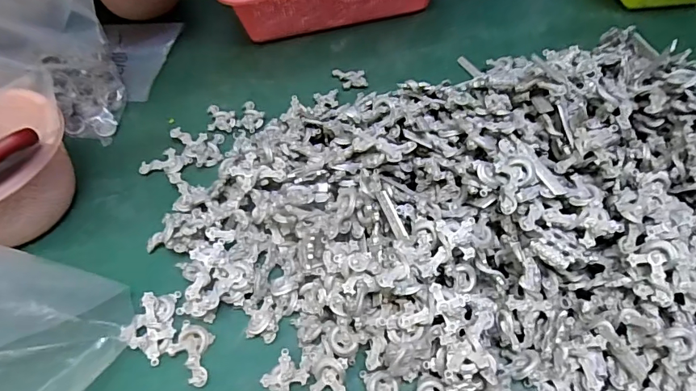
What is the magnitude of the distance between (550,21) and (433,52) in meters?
0.172

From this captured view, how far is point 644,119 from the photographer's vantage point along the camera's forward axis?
0.376m

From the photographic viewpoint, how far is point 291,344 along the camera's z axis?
0.347 m

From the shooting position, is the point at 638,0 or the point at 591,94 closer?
the point at 591,94

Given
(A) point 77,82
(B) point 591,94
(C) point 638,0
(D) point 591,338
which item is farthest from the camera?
(C) point 638,0

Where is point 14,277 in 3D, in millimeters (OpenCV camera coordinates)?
(-234, 57, 322)

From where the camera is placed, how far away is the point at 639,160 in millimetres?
349

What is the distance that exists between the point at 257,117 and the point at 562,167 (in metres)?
0.313

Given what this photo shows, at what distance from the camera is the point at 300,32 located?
60.8 centimetres

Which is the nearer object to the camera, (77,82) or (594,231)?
(594,231)

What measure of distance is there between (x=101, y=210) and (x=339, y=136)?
0.785 feet

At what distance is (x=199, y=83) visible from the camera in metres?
0.554

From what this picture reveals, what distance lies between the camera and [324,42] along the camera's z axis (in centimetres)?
59.8

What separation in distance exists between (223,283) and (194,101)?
266mm

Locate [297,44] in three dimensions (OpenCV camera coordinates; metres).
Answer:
(-0.066, -0.197, 0.597)

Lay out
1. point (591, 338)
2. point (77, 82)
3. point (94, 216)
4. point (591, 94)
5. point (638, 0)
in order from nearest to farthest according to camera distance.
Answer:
point (591, 338)
point (591, 94)
point (94, 216)
point (77, 82)
point (638, 0)

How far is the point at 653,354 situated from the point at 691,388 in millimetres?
26

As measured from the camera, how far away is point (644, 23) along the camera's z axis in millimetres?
586

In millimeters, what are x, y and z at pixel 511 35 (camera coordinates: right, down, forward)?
(209, -205, 588)

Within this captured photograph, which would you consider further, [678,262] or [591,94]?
[591,94]

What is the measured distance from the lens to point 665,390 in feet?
0.961

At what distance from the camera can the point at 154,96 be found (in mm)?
544

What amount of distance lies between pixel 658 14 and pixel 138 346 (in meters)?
0.711
